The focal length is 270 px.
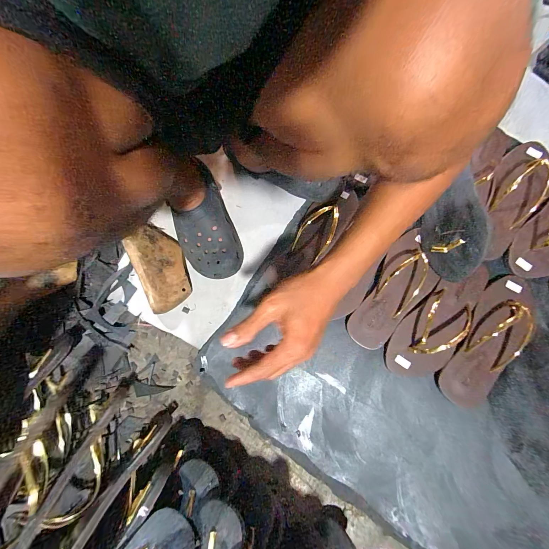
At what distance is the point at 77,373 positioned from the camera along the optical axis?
0.465 m

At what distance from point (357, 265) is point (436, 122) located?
0.159m

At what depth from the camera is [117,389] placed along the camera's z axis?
0.479 m

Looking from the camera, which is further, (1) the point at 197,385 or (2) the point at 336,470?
(1) the point at 197,385

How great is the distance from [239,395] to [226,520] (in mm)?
166

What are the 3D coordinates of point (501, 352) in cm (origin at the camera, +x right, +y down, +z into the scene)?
(35.7, 12.3, 42.7)

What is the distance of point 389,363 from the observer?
45.1 centimetres

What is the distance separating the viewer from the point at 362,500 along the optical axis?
1.391ft

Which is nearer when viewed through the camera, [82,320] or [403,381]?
[403,381]

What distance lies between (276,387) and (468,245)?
0.380 meters

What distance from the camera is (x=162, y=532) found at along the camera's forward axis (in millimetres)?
329

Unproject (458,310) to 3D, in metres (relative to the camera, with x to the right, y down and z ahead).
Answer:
(0.302, 0.059, 0.444)

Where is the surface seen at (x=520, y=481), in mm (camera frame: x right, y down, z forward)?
(372, 313, 410)

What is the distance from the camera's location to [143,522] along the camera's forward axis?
1.088ft

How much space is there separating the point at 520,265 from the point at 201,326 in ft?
1.854

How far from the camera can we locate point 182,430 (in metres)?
0.453

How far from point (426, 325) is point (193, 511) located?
16.95 inches

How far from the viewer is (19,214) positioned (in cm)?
12.0

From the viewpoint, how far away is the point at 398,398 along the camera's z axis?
0.445 meters

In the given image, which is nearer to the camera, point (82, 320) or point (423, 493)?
point (423, 493)

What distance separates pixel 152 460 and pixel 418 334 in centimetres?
46.4
